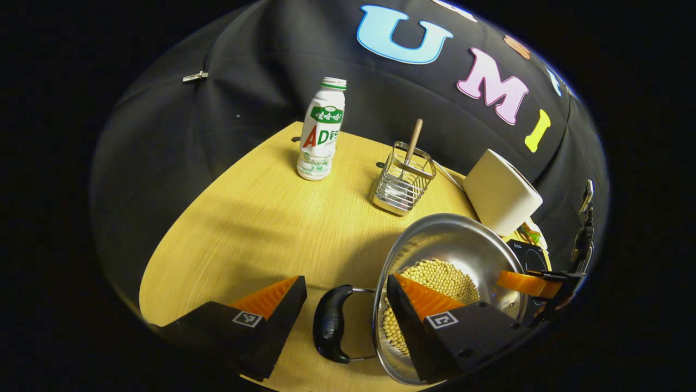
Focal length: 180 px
> the depth at point (x=374, y=112), in inches?
21.6 inches
> Work out how far point (x=223, y=249) is from the camera's viewpoint. Report lengths in inches.
6.1 inches
> In this photo, does point (x=246, y=139) lie less than 44 inches from the point the shot was taken from? Answer yes or no.
Yes
> Judging from the image, how far is point (x=448, y=165) from point (x=374, y=112), in inches?
16.5 inches
